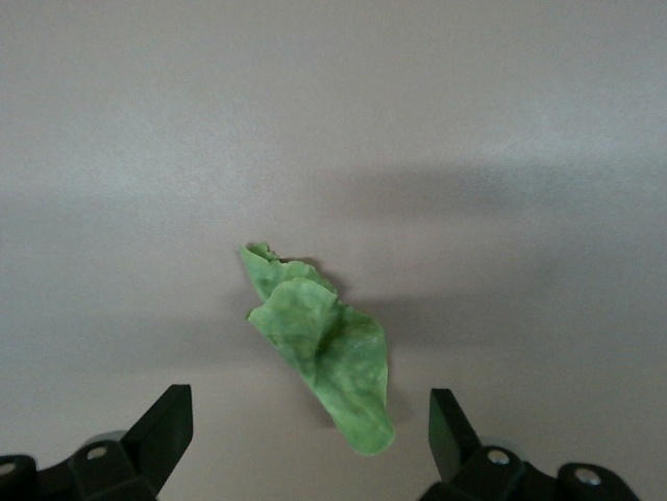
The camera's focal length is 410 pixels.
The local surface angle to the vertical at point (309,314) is 66 deg.
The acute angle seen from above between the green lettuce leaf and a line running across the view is 53 deg.
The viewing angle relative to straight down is 9 deg.
